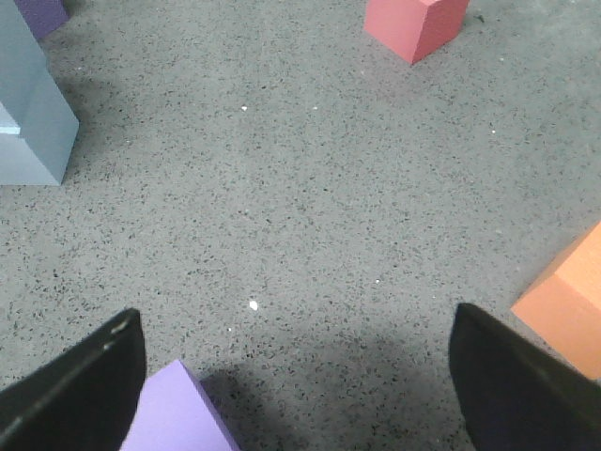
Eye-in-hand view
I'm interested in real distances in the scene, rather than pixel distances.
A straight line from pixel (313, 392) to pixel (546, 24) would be 40 centimeters long.
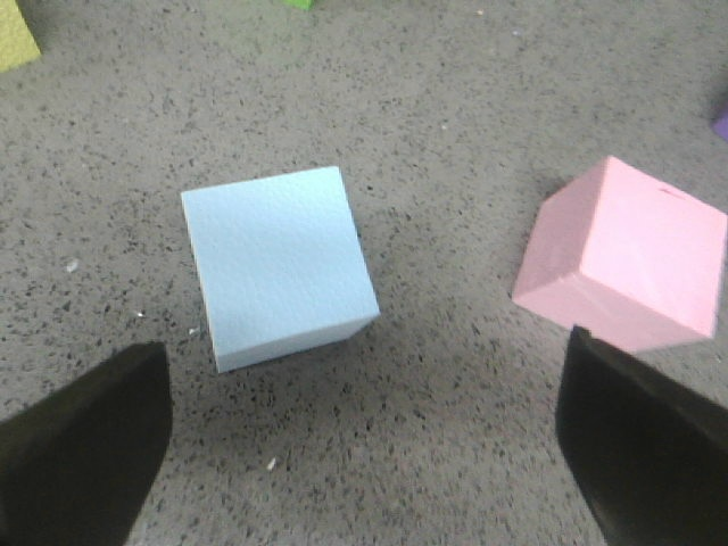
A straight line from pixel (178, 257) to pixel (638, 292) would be 20 centimeters long.
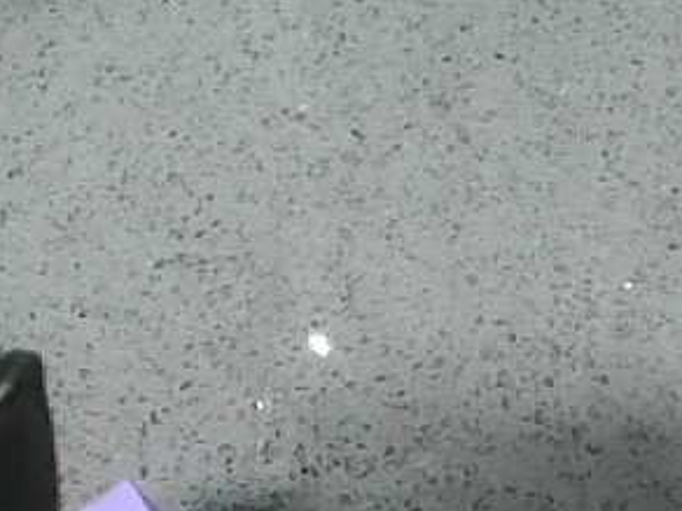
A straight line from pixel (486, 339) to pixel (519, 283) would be 2 centimeters long.
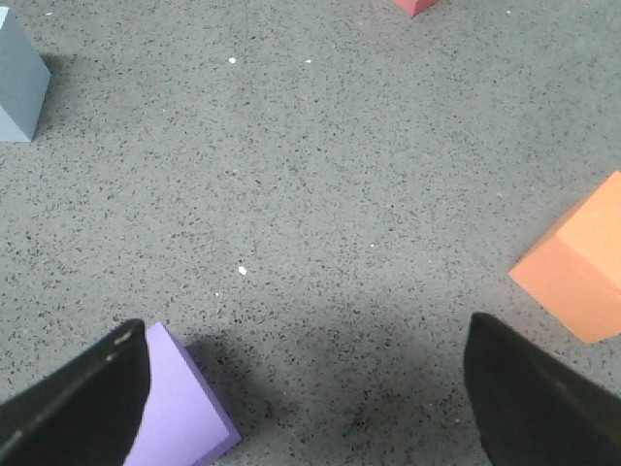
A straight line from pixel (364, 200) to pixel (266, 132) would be 9 centimeters long.
